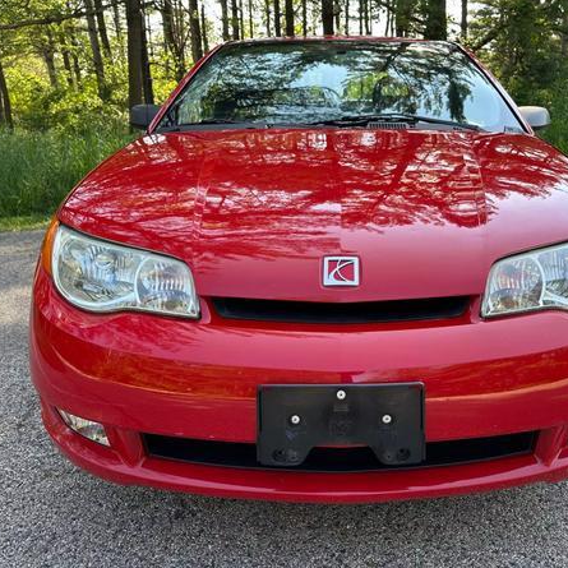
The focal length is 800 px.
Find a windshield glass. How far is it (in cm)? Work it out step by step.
Location: (338, 84)
Opposite edges: (185, 87), (492, 87)
Size in the image = 492 - 185 = 307 px
Real size ≈ 117.2 cm
Distance = focal length × real size / size in the image = 800 × 117.2 / 307 = 305.4 cm
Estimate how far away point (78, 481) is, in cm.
227.8
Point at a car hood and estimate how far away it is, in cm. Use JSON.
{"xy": [338, 206], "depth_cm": 198.4}
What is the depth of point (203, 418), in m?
1.755
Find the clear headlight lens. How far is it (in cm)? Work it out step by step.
Location: (120, 277)
Opposite edges: (51, 259), (195, 298)
Size in the image = √((195 - 51)² + (298 - 259)²) = 149 px
Real size ≈ 34.9 cm
Distance = focal length × real size / size in the image = 800 × 34.9 / 149 = 187.4 cm
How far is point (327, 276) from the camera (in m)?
1.800
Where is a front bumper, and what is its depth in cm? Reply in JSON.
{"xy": [255, 354], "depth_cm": 173.1}
